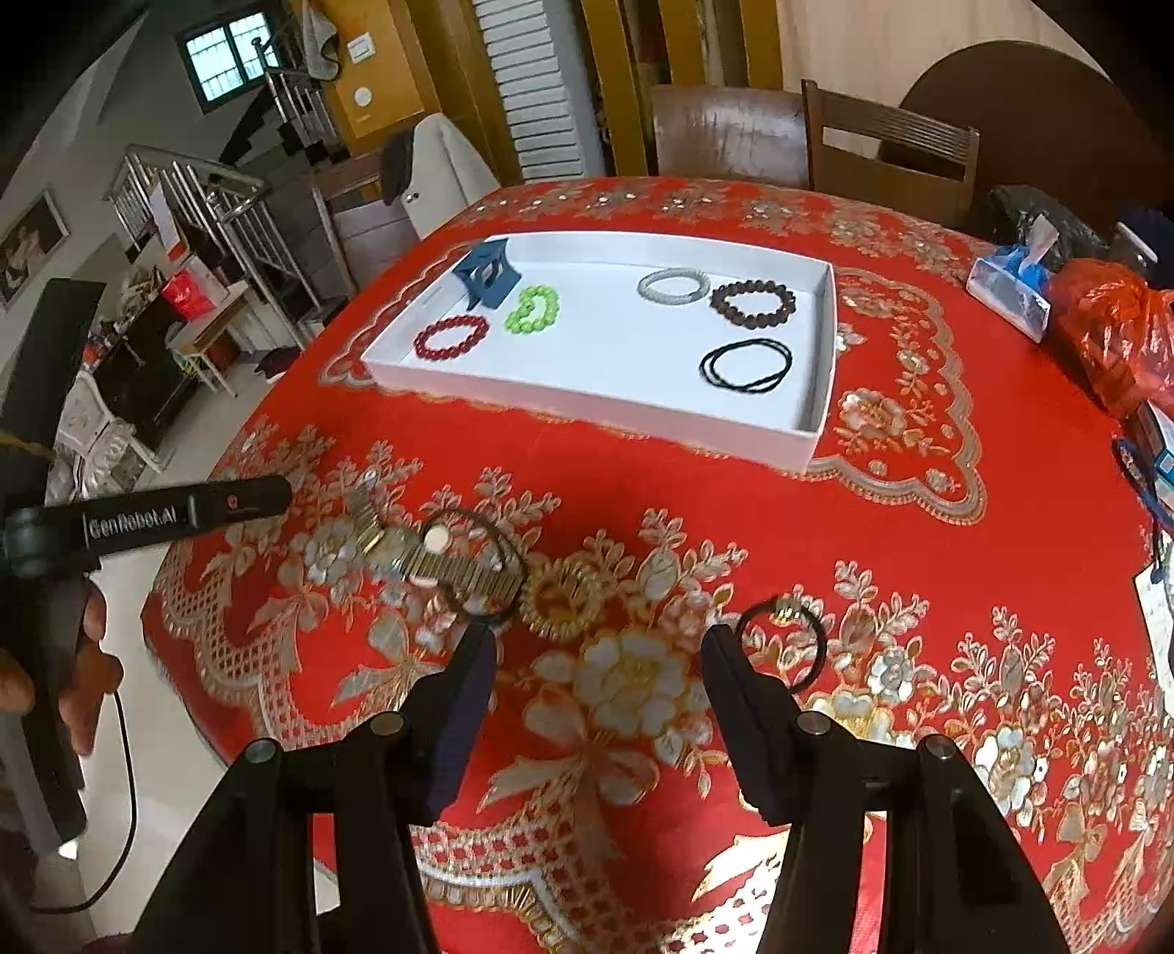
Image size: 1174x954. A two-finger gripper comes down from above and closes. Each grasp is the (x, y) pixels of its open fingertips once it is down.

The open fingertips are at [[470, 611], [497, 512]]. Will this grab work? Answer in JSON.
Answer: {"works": false, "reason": "slips"}

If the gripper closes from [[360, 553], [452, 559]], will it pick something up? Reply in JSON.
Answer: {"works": false, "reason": "slips"}

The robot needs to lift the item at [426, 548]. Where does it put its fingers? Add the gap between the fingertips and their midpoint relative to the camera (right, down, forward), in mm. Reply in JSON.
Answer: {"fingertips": [[400, 605], [424, 511]], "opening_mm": 59, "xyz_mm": [-101, 20, 242]}

